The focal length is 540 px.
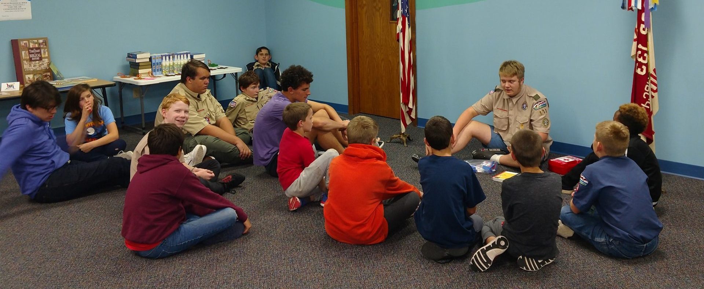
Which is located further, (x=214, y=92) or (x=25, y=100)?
(x=214, y=92)

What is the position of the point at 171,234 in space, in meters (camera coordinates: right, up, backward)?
(-0.95, -0.47, -2.82)

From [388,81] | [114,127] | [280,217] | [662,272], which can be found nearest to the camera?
[662,272]

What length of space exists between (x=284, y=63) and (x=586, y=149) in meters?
4.02

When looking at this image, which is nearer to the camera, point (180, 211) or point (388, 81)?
point (180, 211)

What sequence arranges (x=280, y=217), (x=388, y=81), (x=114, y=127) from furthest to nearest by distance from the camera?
(x=388, y=81), (x=114, y=127), (x=280, y=217)

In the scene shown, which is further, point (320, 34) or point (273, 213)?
point (320, 34)

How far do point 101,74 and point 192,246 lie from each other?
3.70m

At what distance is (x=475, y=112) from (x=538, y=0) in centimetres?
110

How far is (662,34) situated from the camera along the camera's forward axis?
3.95m

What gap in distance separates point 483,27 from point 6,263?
4145 mm

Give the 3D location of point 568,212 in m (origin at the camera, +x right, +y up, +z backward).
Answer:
(1.18, -0.37, -2.93)

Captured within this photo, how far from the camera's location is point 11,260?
9.50 feet

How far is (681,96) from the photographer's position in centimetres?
396

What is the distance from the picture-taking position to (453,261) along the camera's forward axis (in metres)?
2.76

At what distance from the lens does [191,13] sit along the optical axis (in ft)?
21.5

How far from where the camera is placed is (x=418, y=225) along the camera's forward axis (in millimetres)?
2816

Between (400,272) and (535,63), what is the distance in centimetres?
280

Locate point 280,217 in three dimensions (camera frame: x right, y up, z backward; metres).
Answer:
(-0.46, -0.46, -3.42)

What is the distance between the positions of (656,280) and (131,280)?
99.9 inches

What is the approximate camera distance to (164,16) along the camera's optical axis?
6.30 metres

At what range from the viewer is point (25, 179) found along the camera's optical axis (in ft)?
11.7

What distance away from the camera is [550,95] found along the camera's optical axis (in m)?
4.66
